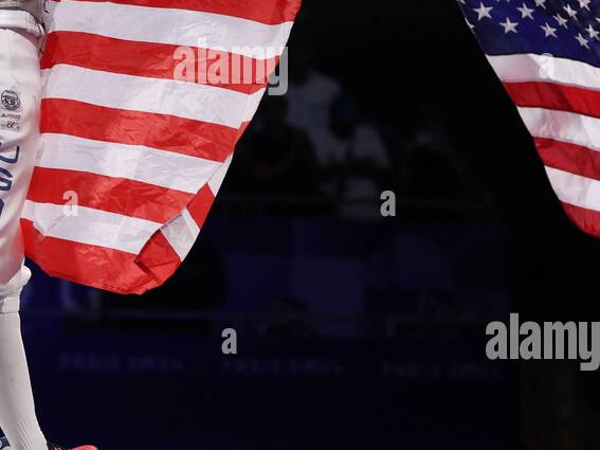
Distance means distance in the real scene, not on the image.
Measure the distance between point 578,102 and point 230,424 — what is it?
5170mm

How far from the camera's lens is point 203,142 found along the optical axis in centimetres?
799

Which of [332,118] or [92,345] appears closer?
[92,345]

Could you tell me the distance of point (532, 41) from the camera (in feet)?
29.4

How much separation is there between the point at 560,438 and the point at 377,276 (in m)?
1.17

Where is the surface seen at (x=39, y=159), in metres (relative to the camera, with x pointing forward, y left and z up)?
(7.88, 0.65, 0.16)

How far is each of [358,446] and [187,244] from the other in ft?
20.0

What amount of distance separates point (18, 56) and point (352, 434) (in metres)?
6.88

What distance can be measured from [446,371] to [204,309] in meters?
1.15

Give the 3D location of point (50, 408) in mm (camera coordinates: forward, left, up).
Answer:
(13718, 1088, -798)

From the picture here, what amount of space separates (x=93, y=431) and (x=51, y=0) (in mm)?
5646

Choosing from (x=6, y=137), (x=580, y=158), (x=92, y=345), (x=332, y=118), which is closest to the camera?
(x=6, y=137)

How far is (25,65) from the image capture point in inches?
290

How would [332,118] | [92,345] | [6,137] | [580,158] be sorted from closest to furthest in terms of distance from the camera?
[6,137] → [580,158] → [92,345] → [332,118]

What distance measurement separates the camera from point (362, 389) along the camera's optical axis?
46.6 ft

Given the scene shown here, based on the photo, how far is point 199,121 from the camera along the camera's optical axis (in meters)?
8.01

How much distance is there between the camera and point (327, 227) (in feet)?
49.5

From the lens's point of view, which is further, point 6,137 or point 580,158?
point 580,158

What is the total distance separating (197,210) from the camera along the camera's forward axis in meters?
7.91

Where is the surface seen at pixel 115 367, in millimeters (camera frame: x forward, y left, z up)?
(13914, 814, -631)

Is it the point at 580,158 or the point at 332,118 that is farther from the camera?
the point at 332,118

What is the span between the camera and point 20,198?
7.34 metres

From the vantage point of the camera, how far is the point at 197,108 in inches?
316
